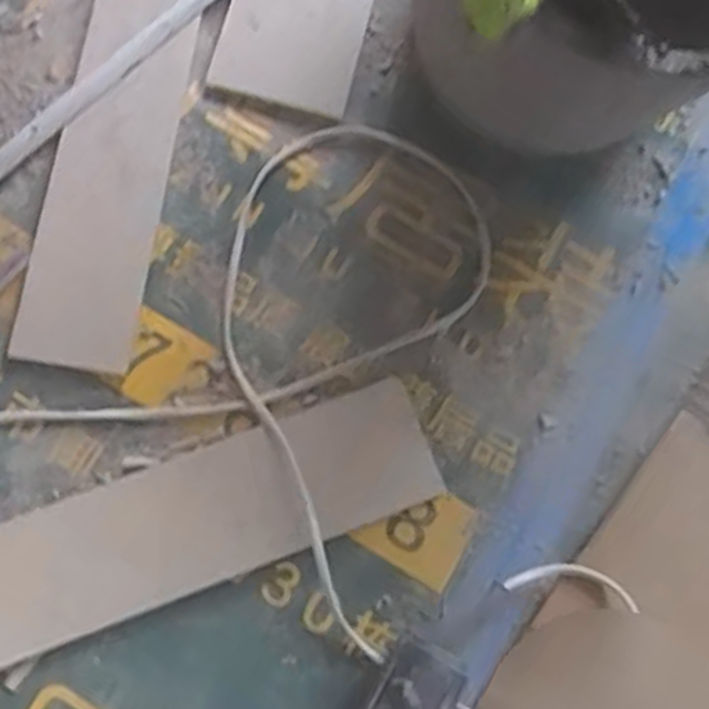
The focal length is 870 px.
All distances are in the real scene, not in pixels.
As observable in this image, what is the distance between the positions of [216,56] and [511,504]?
431 millimetres

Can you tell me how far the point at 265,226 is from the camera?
70.0cm

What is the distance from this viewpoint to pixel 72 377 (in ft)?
2.16

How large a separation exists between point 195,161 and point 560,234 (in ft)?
0.99

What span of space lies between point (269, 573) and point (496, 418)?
20.8 centimetres

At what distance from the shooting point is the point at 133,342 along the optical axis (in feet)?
2.19

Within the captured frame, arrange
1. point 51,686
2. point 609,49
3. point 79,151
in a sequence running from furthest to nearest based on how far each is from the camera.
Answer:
point 79,151 > point 51,686 > point 609,49

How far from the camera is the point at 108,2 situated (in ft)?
2.32

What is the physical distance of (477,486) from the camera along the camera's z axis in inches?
26.59

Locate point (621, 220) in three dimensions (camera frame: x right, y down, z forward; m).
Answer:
(0.216, -0.110, 0.718)

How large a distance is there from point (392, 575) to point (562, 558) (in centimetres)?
12.7

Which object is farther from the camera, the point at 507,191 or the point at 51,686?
the point at 507,191

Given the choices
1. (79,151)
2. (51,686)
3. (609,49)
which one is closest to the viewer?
(609,49)

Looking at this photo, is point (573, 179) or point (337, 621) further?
point (573, 179)

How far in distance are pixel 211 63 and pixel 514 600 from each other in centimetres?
48.5

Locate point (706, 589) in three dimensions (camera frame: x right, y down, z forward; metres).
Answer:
(0.255, 0.169, 0.668)

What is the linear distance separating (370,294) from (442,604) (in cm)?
23.9

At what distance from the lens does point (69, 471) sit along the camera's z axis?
64.8 cm

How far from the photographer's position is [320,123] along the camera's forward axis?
0.71 meters

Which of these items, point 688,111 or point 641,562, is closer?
point 641,562

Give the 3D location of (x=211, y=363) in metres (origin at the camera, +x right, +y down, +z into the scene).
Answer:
(-0.111, 0.006, 0.671)

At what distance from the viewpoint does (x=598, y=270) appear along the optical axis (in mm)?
713

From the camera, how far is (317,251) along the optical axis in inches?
27.54
